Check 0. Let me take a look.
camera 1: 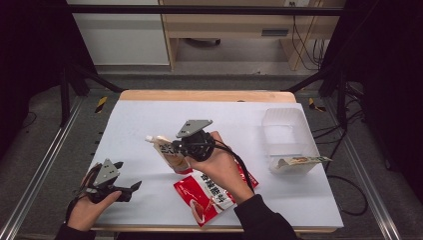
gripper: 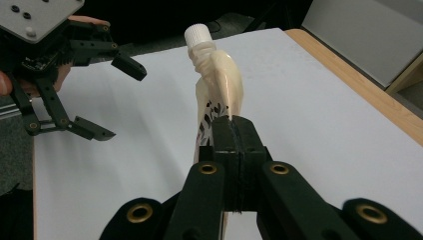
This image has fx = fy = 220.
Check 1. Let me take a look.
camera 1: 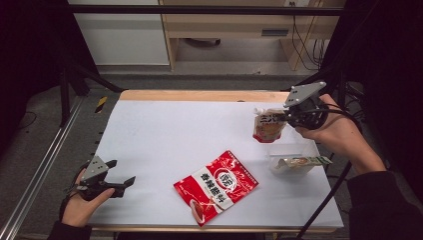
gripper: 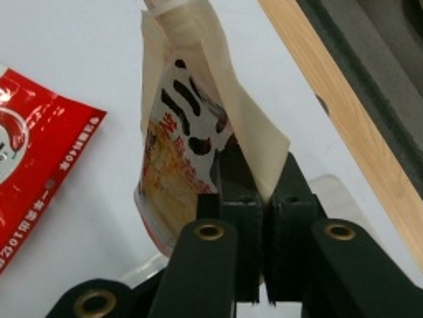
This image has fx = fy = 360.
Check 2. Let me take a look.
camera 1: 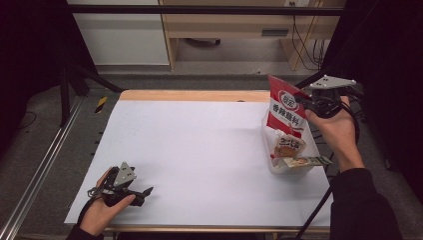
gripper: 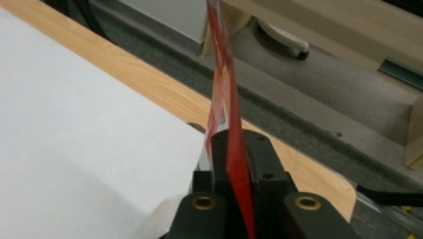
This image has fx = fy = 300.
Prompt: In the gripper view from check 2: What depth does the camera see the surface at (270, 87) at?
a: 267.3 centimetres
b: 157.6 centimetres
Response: b

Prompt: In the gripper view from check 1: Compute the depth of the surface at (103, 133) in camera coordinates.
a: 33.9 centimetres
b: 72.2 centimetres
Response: a

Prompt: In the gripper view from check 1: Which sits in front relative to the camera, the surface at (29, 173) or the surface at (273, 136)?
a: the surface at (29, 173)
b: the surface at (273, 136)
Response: b

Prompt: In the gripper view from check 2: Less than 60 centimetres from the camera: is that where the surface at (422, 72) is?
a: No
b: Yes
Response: a

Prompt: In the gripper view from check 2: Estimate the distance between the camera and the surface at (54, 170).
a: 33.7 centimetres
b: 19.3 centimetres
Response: a

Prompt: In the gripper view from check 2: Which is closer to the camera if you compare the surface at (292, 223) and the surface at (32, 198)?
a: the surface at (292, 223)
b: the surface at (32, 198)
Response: a

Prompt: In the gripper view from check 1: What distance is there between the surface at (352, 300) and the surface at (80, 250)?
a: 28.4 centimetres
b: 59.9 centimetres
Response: a

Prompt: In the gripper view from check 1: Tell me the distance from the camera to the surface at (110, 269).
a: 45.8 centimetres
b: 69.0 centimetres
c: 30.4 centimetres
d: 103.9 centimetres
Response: c

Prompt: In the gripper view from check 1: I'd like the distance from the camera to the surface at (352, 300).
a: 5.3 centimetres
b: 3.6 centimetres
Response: a

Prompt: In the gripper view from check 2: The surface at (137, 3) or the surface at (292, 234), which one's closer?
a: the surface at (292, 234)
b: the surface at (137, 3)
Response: a

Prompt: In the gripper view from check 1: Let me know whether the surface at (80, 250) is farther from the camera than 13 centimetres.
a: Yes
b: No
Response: a

